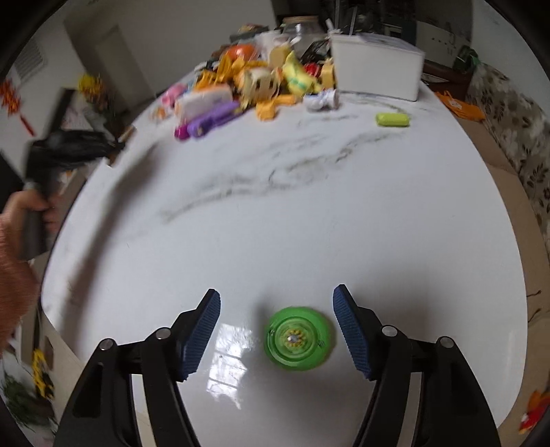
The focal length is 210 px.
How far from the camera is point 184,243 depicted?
0.662 ft

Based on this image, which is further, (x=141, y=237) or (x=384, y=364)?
(x=141, y=237)

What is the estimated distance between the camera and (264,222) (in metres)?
0.196

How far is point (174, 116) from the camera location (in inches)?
14.78

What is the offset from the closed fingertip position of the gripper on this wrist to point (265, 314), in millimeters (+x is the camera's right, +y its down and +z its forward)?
(-11, 23, 28)

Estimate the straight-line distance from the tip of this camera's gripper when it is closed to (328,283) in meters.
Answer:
0.049

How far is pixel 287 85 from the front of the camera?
291mm

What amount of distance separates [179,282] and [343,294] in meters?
0.149

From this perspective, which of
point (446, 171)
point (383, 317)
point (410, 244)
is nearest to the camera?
point (383, 317)

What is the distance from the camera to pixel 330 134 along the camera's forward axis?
9.57 inches

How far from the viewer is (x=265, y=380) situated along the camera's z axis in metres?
0.132

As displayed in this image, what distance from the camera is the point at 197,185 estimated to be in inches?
9.42

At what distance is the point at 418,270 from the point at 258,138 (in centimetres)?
24.6

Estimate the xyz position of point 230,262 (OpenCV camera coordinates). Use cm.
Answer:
(-4.2, 2.2, 18.3)

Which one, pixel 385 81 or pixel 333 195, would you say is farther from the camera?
pixel 385 81

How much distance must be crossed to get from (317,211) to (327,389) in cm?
15.1

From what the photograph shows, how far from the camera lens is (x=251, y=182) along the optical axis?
223mm

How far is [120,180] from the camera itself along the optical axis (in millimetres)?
299

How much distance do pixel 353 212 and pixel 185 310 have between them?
177mm

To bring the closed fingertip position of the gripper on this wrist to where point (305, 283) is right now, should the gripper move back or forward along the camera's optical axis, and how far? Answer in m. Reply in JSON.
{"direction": "forward", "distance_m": 0.034}

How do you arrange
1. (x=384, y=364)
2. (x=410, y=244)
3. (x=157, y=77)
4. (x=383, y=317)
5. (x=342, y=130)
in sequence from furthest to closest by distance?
1. (x=157, y=77)
2. (x=342, y=130)
3. (x=410, y=244)
4. (x=383, y=317)
5. (x=384, y=364)

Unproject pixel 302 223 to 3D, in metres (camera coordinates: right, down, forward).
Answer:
(0.022, -0.013, 0.189)

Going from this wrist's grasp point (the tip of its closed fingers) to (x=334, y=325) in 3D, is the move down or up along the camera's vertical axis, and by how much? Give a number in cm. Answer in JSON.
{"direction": "down", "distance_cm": 2.8}

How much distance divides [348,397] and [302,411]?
0.035 meters

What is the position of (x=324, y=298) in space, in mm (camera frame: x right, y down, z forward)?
(36, 46, 155)

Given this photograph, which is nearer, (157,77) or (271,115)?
(271,115)
